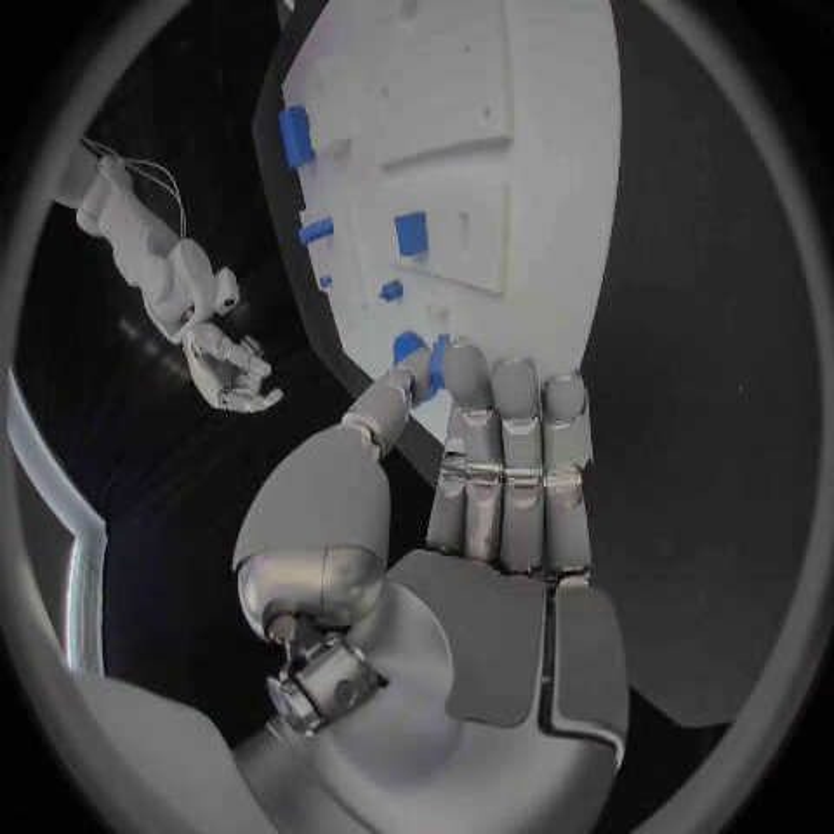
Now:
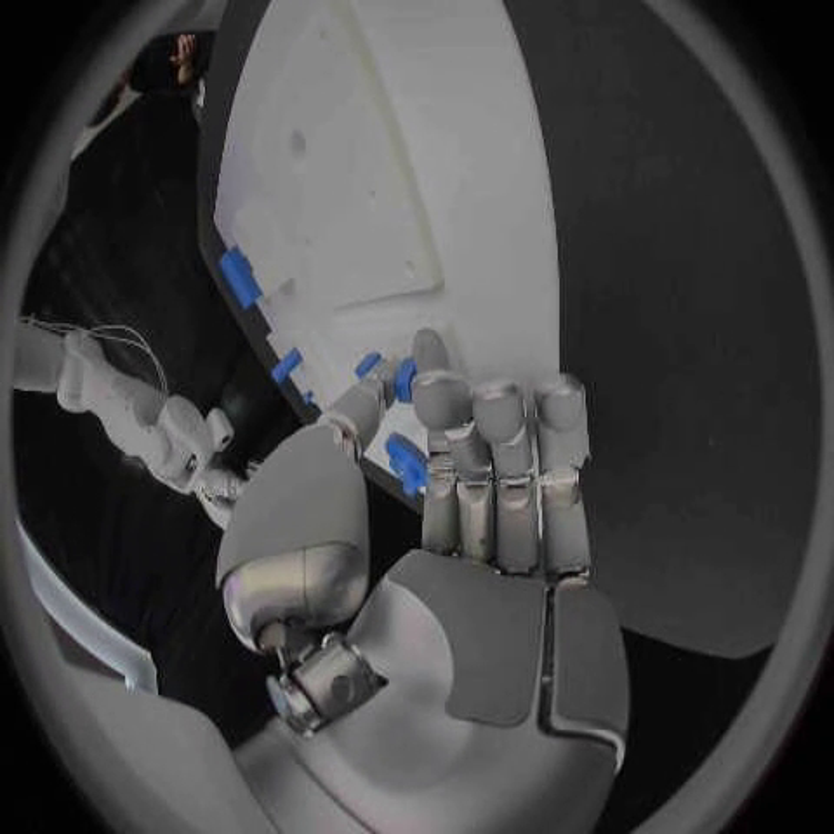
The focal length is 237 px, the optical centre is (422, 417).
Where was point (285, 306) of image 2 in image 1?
[333, 172]
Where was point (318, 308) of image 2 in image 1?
[369, 172]
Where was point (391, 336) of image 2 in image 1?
[444, 196]
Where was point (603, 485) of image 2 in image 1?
[624, 445]
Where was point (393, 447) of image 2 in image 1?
[402, 345]
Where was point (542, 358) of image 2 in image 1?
[597, 255]
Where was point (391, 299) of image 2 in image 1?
[454, 163]
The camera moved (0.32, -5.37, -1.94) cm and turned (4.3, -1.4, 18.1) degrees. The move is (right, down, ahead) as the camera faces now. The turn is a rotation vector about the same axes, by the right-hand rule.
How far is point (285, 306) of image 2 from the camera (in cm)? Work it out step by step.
Same point in image 1: (333, 172)
Lens distortion: too large to triangulate
Depth ≈ 22.5 cm
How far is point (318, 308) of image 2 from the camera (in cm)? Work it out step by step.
Same point in image 1: (369, 172)
Lens distortion: too large to triangulate
Depth ≈ 18.5 cm
